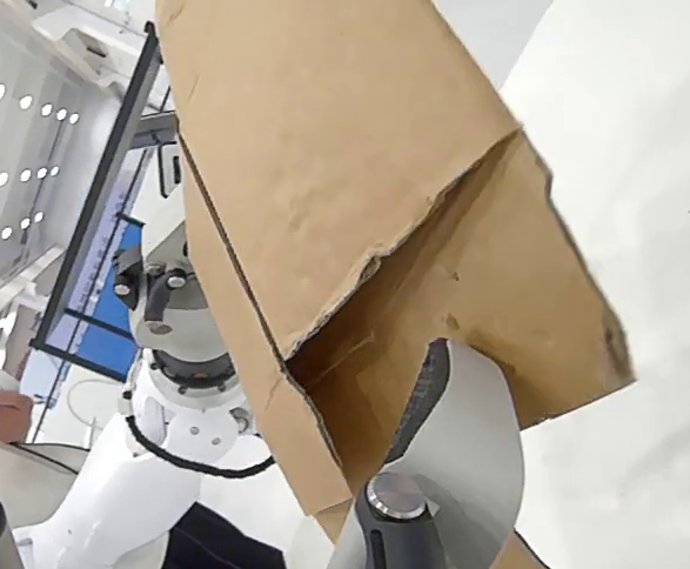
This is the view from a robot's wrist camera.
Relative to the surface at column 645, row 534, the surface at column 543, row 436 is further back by 8 cm.
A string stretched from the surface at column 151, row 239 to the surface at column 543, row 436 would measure 25 cm.
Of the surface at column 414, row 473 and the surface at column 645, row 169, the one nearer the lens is the surface at column 414, row 473.
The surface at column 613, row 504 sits 29 cm from the camera.
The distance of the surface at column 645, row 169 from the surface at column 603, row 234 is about 4 cm.
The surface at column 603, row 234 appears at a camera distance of 39 cm.
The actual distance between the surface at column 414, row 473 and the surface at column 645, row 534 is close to 23 cm.
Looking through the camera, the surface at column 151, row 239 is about 26 cm away.
